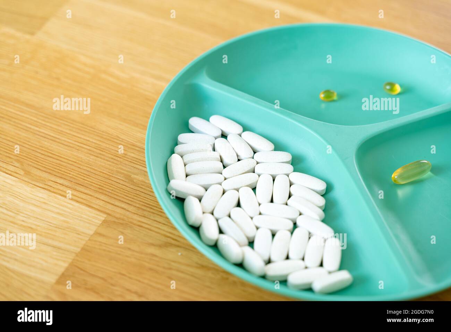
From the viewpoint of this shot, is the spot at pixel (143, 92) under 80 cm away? yes
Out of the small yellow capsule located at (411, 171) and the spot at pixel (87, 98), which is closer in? The small yellow capsule located at (411, 171), I think.
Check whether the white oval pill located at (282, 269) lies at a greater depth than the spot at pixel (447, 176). no
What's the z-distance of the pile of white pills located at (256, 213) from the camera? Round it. Somewhere near 33 cm.
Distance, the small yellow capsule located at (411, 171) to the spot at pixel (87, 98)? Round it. The distance is about 19 cm.
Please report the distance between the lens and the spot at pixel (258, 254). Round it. I'd estimate 31 cm.
